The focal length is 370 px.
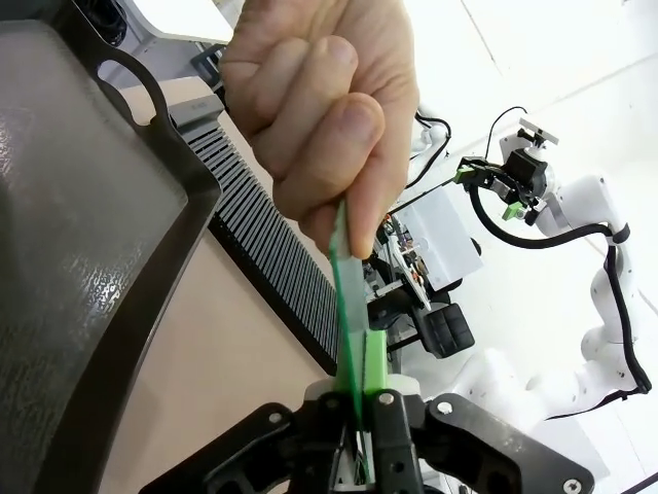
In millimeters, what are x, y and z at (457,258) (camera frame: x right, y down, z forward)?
(848, 42, 2385)

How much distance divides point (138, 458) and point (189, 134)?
38.9cm

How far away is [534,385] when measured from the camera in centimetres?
68.4

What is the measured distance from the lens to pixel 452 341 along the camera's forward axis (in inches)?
118.39

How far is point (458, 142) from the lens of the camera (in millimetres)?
3844

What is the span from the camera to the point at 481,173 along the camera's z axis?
1.799ft

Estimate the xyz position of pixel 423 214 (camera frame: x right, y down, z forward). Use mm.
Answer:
(645, -261, 2510)

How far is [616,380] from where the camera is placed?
2.038ft

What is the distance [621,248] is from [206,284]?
2.393ft

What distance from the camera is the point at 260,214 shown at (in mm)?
563

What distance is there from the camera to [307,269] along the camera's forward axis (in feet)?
2.09

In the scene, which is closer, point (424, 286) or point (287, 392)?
point (287, 392)

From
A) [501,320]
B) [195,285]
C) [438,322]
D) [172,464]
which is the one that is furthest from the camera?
[501,320]

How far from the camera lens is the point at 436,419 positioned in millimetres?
116

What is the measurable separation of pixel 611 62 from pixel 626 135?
0.94m

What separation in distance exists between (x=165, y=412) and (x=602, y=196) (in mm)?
717

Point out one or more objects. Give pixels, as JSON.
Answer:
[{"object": "board", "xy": [349, 272]}]

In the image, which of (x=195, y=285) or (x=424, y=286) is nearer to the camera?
(x=195, y=285)
